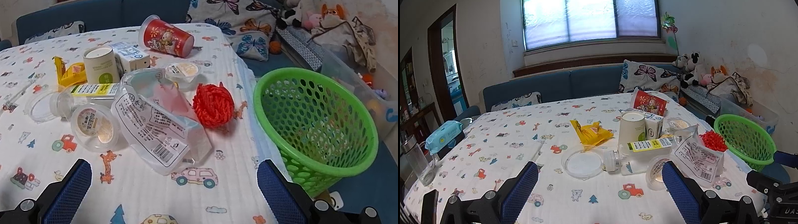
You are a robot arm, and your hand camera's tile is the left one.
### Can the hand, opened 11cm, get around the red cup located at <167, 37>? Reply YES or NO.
YES

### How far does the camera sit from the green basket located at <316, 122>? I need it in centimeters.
42.0cm

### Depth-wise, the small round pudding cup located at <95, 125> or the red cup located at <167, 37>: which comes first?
the small round pudding cup

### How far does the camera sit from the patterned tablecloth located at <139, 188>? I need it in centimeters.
21.8cm

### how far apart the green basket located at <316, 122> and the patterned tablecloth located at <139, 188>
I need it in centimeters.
44.3cm

